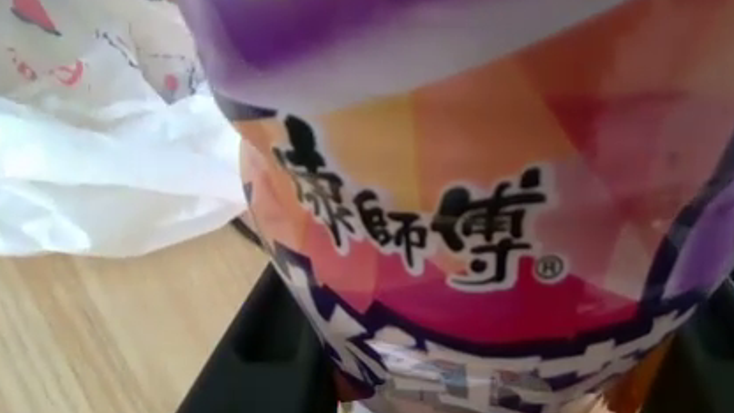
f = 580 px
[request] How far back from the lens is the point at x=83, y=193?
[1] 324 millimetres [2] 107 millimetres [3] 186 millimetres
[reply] 3
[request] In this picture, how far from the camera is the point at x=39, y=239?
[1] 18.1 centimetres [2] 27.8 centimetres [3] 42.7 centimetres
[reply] 1
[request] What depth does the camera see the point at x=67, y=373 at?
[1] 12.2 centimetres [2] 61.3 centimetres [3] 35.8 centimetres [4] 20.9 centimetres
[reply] 4
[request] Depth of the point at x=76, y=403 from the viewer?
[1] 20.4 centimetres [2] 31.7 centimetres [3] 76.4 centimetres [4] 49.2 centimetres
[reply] 1
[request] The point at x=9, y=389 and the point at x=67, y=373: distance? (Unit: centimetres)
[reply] 1.8 centimetres
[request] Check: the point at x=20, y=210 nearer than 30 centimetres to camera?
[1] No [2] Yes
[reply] 2
